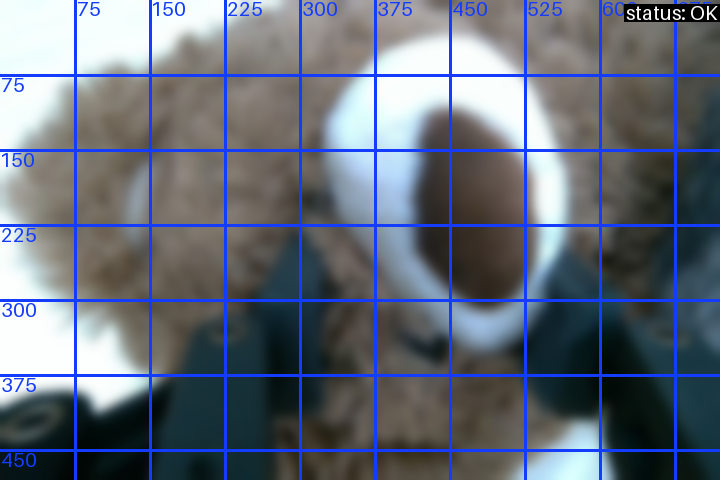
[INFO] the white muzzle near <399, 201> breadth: 4.7 centimeters
